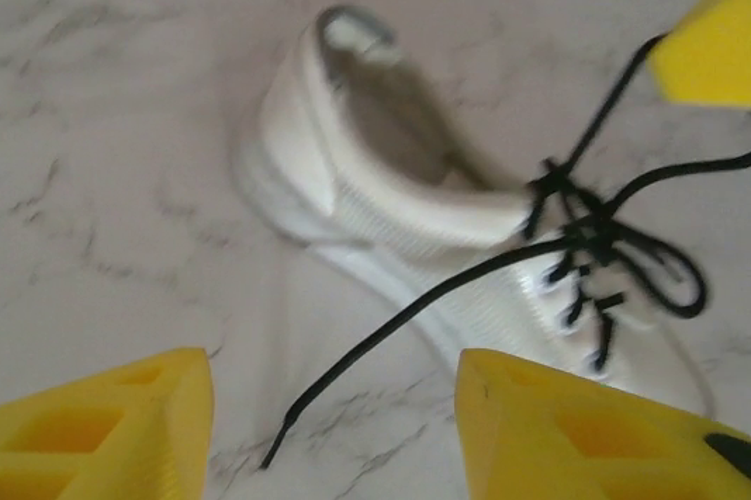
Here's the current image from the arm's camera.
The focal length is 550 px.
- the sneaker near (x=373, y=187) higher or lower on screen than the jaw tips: higher
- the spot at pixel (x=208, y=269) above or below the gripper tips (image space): above
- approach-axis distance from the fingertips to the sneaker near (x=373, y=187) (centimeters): 10
